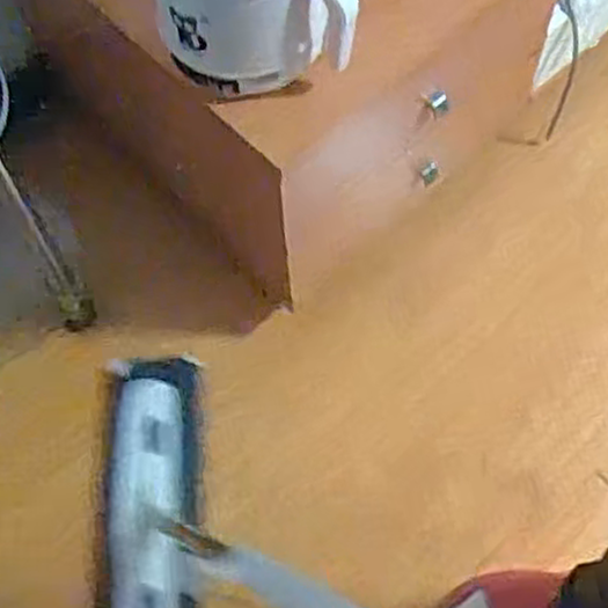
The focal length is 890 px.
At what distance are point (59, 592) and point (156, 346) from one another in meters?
0.307

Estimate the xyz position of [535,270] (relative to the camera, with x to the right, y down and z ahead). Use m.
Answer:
(0.343, -0.052, 1.296)

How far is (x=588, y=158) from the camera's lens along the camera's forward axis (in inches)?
53.55

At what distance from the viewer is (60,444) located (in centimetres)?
113.5

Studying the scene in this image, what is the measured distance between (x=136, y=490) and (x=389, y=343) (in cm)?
38.0

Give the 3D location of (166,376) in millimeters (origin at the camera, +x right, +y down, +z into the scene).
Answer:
(-176, 91, 1179)

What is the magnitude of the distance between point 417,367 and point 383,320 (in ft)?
0.262

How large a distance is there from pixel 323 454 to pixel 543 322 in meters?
0.377

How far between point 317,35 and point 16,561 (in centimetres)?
70.0

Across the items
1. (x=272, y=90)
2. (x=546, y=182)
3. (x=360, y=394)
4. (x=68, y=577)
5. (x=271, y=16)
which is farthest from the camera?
(x=546, y=182)

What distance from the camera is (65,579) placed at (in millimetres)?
1089

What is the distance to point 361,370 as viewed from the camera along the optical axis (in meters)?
1.225

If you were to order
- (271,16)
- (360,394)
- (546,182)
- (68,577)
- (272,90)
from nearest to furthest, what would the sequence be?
1. (271,16)
2. (272,90)
3. (68,577)
4. (360,394)
5. (546,182)

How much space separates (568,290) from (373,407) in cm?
35.0

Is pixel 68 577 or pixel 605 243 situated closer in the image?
pixel 68 577

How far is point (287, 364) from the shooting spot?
1.217m

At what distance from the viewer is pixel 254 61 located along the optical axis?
82.9cm

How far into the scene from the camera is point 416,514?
117.9 cm

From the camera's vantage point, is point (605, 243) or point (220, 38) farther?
point (605, 243)

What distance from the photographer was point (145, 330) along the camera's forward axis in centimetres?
118.3

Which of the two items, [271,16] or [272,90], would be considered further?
[272,90]

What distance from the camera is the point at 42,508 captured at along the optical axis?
3.651ft

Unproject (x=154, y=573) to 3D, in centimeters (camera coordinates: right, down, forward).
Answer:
(-17.5, 31.6, 111.0)
